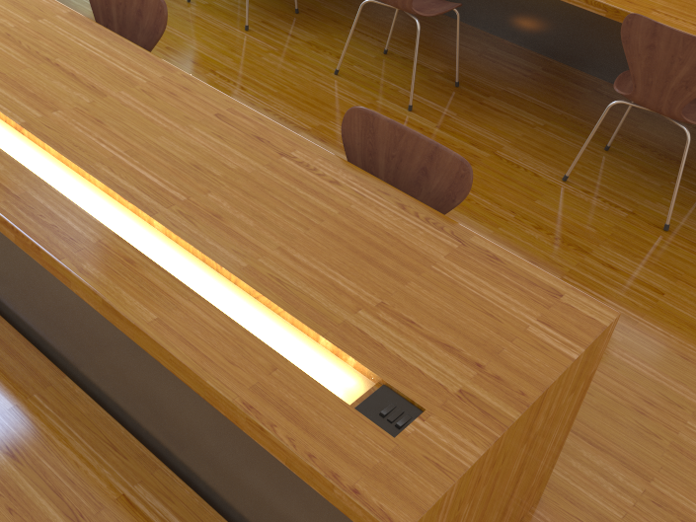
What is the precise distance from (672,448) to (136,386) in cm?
146

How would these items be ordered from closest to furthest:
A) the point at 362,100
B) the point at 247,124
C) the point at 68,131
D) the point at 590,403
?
1. the point at 68,131
2. the point at 247,124
3. the point at 590,403
4. the point at 362,100

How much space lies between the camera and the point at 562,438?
202 cm

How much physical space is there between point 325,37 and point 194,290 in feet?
8.85

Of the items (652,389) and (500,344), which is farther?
(652,389)

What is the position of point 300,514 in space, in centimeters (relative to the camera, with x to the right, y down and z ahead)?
(-8, 43, 152)

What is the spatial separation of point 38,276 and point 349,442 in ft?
2.61

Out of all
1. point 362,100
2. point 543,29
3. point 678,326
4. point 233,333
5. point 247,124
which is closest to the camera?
point 233,333

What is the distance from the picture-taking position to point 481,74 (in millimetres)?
4063

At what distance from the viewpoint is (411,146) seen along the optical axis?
214cm

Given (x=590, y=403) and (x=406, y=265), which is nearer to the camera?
(x=406, y=265)

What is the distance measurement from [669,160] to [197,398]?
2.68 m

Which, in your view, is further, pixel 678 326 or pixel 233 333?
pixel 678 326

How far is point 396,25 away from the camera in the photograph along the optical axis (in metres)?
4.39

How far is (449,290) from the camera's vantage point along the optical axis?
1.81 m

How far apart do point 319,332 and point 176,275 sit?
33 cm

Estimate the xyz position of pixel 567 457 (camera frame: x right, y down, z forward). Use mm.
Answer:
(560, 503, 2317)

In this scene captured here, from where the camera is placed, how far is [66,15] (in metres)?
2.59

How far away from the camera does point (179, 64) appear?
3.74 meters

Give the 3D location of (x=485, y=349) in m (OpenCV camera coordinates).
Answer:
(0.26, 0.17, 1.69)

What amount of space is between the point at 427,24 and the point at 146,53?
231cm

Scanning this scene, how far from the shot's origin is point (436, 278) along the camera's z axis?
1836 millimetres

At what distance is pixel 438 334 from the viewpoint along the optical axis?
1702 mm
